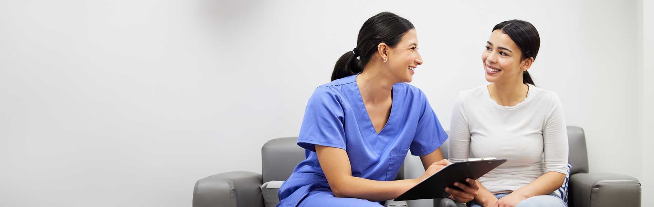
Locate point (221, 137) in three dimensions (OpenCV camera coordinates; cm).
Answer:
(-57, 18, 258)

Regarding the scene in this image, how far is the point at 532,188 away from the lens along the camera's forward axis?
1.68 m

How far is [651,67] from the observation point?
2146mm

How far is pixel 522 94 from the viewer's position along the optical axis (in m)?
1.82

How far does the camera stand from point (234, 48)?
2.53 meters

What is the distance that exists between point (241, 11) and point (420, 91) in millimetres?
1146

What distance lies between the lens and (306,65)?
252cm

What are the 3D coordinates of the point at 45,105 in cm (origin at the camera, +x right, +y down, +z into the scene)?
(-151, 1, 257)

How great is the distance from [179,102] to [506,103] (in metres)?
1.65

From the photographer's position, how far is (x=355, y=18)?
2.47 metres

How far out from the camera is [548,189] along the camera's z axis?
5.60 ft

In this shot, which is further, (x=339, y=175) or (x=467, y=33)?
(x=467, y=33)

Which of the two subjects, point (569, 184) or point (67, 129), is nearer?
point (569, 184)

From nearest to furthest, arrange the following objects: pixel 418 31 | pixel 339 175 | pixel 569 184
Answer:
pixel 339 175 < pixel 569 184 < pixel 418 31

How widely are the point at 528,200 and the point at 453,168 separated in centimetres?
40

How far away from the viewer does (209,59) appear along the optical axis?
8.33ft

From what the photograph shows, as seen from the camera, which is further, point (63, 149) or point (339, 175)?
point (63, 149)

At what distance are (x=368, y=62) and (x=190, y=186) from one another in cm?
138

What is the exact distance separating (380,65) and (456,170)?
49 cm

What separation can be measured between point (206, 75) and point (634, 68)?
2140 mm

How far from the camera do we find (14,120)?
257 cm

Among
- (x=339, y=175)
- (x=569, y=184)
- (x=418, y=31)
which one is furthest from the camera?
(x=418, y=31)

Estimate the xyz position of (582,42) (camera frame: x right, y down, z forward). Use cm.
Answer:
(125, -30, 235)
